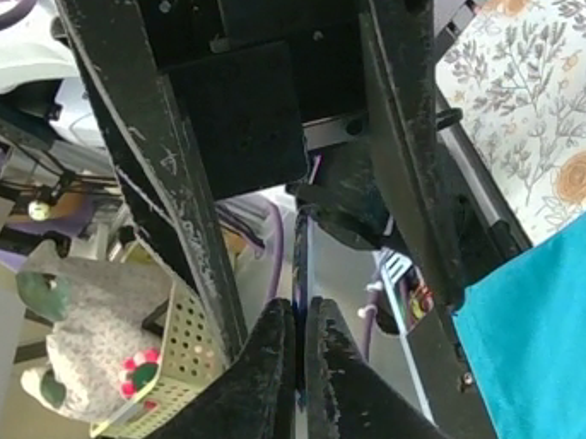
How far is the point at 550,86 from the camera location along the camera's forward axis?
0.58 meters

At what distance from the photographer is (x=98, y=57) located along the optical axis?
7.30 inches

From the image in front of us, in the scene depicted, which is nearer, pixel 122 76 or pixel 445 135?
pixel 122 76

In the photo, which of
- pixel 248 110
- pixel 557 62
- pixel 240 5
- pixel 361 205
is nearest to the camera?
pixel 240 5

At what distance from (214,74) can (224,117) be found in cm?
1.4

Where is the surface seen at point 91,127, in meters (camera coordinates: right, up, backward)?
(-0.151, 0.069, -0.557)

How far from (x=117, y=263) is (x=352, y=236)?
52.6 cm

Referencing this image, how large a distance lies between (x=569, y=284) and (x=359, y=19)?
0.34m

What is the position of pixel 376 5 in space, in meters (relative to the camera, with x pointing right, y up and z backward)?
(0.022, 0.055, -0.191)

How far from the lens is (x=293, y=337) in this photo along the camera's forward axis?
0.12m

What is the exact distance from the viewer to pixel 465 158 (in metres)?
0.64

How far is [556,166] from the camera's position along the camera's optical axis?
0.54 m

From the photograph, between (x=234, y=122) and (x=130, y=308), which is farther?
(x=130, y=308)

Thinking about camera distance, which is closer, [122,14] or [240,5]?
[122,14]

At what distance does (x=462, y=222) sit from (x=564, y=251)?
0.10 metres

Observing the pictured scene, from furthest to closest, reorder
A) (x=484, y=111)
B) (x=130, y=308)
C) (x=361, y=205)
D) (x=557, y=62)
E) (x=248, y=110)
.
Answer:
1. (x=130, y=308)
2. (x=484, y=111)
3. (x=557, y=62)
4. (x=361, y=205)
5. (x=248, y=110)

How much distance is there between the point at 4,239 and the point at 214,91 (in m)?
0.89

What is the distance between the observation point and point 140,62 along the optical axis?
0.19m

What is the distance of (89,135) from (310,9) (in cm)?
38.9

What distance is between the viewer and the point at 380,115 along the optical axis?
7.90 inches

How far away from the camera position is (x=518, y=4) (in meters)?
0.66

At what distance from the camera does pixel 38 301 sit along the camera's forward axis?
1.00 m

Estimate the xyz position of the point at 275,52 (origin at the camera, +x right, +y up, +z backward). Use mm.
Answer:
(-5, 49, -218)
